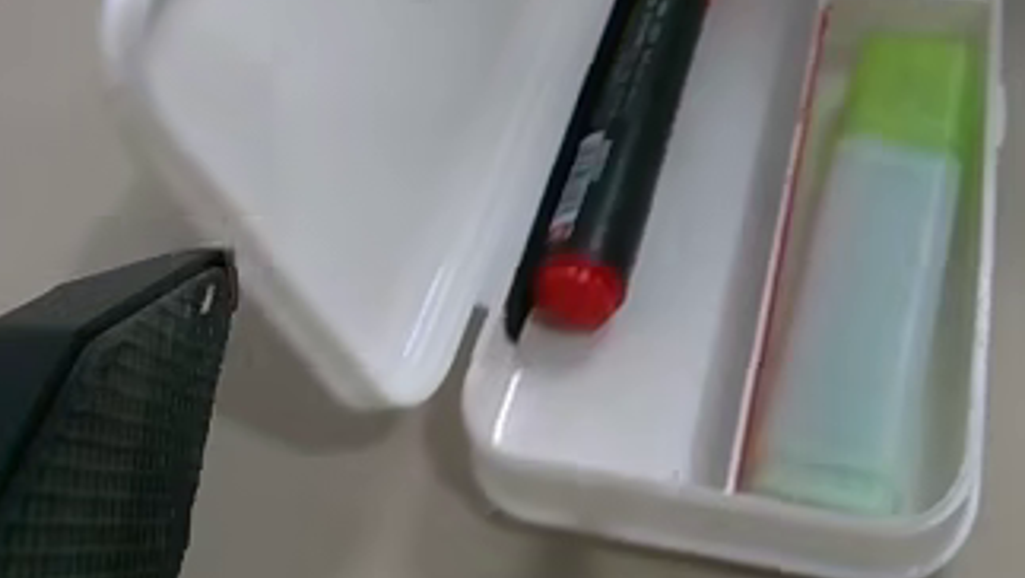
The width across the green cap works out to 2.6 centimeters.
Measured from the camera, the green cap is 25.5 centimeters away.
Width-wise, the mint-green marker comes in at 2.5 centimeters.
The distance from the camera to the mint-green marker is 20.5 centimeters.
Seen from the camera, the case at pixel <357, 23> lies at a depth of 20.8 centimeters.
